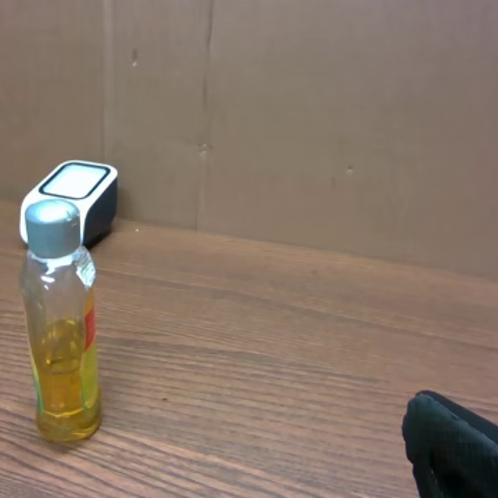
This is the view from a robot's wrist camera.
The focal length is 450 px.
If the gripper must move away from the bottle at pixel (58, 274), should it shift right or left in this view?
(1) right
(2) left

1

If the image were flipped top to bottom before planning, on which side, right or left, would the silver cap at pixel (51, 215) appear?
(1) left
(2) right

1

